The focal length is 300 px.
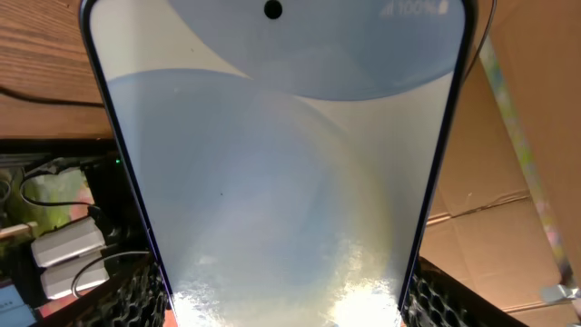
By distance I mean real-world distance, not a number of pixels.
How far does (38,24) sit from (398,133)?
0.815ft

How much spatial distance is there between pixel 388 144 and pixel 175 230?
5.9 cm

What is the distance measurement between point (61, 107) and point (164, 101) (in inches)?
13.32

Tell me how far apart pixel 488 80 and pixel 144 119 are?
0.976m

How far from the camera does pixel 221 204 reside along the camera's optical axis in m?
0.075

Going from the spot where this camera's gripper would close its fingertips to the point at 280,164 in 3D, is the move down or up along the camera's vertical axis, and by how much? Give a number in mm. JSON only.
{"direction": "up", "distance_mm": 33}

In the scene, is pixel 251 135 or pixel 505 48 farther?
pixel 505 48

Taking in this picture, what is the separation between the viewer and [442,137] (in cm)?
6.6

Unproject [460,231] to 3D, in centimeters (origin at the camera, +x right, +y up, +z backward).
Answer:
(50.1, -19.9, -86.7)

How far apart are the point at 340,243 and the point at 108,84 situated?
0.222 feet

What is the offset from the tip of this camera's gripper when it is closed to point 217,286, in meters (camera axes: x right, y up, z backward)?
(-0.021, -0.003, 0.007)

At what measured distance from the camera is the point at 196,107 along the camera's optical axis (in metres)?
0.064

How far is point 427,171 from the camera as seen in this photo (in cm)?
7.0

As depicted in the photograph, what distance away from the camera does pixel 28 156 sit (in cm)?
38.2

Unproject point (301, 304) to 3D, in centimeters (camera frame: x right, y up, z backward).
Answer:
(0.3, -4.4, -9.1)

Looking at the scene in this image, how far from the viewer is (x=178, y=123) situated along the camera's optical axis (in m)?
0.065

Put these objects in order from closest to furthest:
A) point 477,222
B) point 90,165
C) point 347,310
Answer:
1. point 347,310
2. point 90,165
3. point 477,222

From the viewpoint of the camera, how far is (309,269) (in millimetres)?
84

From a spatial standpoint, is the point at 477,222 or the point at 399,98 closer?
the point at 399,98

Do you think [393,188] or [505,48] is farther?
[505,48]

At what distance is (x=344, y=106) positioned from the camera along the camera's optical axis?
63 millimetres

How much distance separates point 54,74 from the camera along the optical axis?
25.5cm

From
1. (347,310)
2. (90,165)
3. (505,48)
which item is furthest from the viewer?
(505,48)

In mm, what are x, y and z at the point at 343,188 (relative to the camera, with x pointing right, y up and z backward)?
(13, -6, -72)

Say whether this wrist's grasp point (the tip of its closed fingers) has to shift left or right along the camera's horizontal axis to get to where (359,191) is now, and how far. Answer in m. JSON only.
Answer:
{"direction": "right", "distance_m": 0.018}

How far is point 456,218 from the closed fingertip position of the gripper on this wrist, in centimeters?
92.3

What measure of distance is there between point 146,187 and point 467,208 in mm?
966
